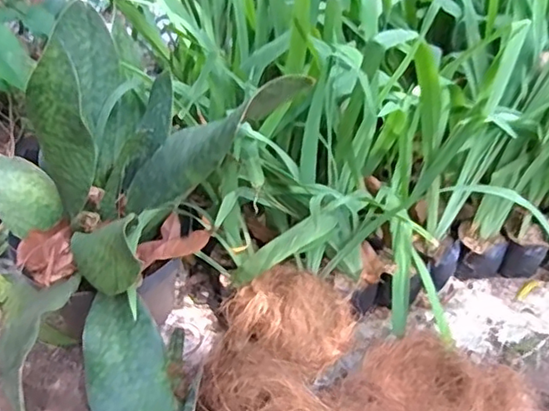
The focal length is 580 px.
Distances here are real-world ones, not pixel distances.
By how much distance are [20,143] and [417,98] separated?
0.697 meters

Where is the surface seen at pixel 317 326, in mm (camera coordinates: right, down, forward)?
(59, 174, 833)

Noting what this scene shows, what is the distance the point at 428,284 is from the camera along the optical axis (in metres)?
0.996

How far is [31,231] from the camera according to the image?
75.5 cm

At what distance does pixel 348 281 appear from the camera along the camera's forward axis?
0.963 metres

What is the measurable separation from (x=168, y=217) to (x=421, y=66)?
40.2 cm

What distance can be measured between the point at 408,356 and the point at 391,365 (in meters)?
0.027

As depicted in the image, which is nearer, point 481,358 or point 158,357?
point 158,357

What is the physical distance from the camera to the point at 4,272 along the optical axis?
3.246ft

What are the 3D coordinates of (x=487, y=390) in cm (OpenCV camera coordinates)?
(29.5, 26.4, 84.8)

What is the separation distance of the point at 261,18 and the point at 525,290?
651 mm

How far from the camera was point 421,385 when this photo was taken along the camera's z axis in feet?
2.774

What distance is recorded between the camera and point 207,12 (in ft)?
3.545

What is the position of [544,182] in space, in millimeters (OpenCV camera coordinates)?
(421, -29, 1014)

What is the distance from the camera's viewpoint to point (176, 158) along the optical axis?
71.5 cm

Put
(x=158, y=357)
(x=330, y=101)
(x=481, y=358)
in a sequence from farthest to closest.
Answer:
1. (x=481, y=358)
2. (x=330, y=101)
3. (x=158, y=357)

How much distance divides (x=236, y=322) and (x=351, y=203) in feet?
0.793

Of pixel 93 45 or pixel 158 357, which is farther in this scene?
pixel 93 45

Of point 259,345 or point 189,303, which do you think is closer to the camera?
point 259,345

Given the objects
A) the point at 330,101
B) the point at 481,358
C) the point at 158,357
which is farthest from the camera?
the point at 481,358

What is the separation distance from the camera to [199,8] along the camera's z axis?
108.6 cm

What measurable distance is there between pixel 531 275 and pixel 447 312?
18.5 centimetres

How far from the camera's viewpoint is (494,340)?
99.0 cm
